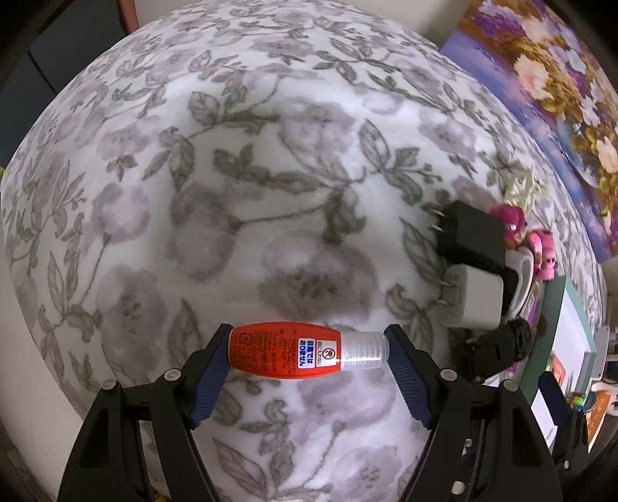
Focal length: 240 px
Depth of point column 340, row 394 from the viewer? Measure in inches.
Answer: 5.2
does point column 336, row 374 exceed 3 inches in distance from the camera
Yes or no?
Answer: Yes.
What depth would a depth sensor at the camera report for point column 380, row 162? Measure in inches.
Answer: 6.5
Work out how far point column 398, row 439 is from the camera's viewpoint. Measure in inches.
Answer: 5.1
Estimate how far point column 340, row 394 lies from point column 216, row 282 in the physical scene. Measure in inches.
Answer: 4.1
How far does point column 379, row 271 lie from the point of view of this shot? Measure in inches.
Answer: 5.9
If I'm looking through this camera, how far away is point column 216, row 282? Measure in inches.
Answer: 5.3
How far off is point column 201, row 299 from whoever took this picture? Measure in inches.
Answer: 5.2
